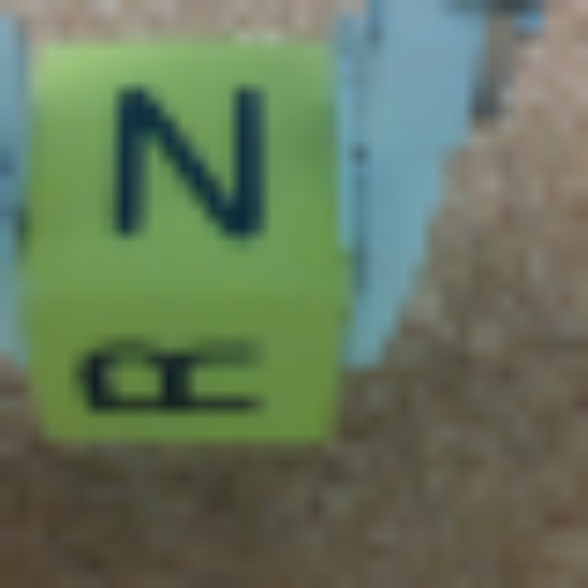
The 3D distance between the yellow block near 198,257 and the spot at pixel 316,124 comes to 0.8 inches.
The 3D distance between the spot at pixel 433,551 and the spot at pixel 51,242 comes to 2.7 inches.
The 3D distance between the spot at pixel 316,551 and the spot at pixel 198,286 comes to 2.0 inches.
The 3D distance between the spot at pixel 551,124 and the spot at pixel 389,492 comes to 2.6 inches.
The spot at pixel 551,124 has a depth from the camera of 9.4 inches.
